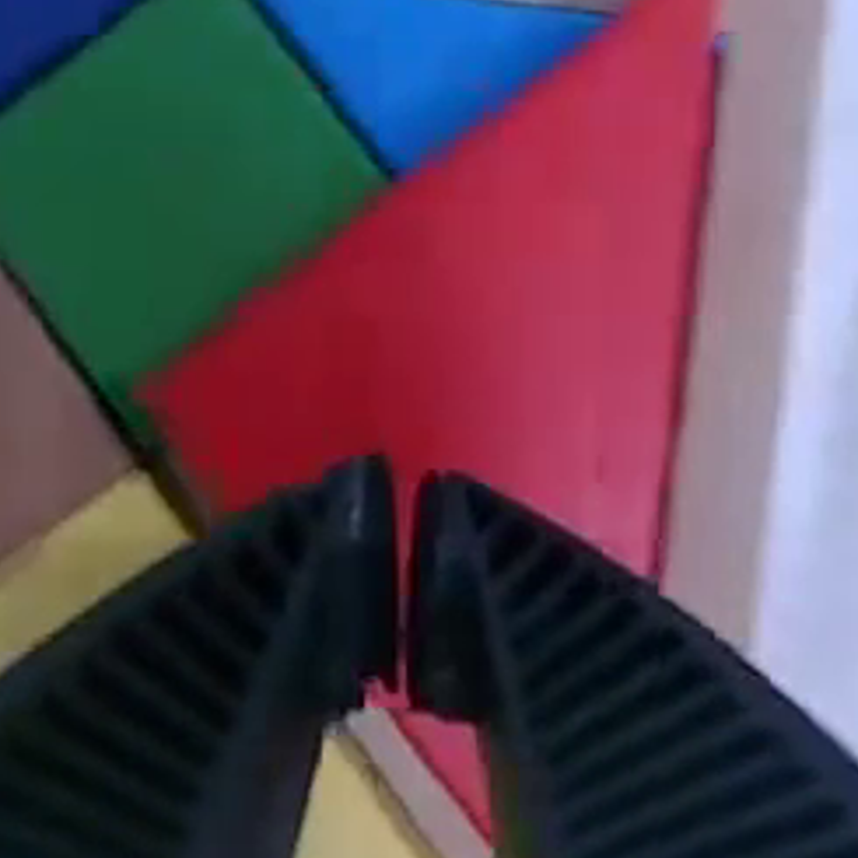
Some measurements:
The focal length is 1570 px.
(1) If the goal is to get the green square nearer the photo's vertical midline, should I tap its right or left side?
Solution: left
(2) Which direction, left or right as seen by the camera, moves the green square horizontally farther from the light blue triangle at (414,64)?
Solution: left
